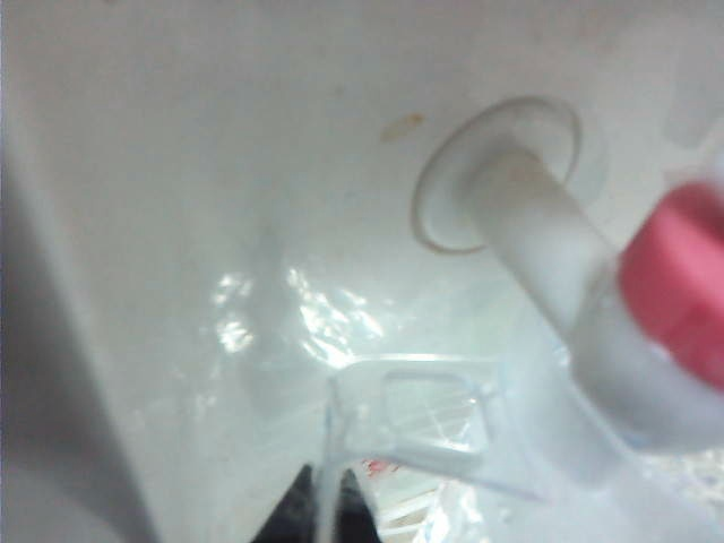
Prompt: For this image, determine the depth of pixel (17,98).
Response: 8.4 centimeters

